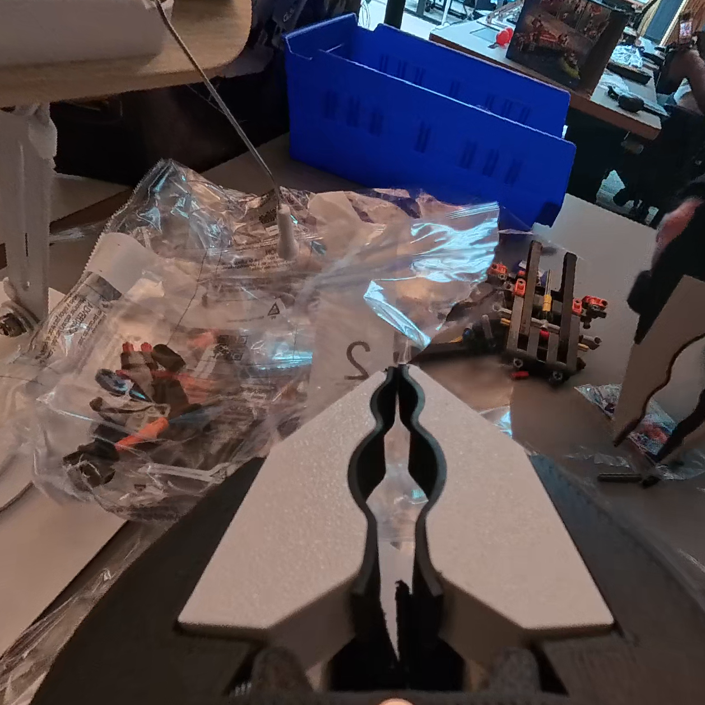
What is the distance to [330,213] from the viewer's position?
15.80 inches

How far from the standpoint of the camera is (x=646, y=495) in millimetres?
263

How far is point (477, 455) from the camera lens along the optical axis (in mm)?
91

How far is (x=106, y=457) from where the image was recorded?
7.67 inches

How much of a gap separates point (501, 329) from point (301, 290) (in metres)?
0.195

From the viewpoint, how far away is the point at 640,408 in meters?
0.240

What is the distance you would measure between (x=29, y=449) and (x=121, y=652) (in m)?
0.191

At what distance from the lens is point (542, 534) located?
0.070 m

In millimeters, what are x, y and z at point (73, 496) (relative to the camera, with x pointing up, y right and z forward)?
(-61, -111, 189)

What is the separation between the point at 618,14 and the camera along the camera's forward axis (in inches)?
52.04

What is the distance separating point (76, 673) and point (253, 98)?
0.529 m

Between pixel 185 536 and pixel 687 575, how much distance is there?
28.3 cm

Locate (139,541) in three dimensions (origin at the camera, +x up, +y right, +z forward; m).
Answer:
(-0.084, -0.091, 0.197)

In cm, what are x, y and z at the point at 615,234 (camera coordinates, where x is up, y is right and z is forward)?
(14.4, 33.8, 56.6)

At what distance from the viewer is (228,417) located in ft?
0.707

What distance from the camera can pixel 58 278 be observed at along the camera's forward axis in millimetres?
320
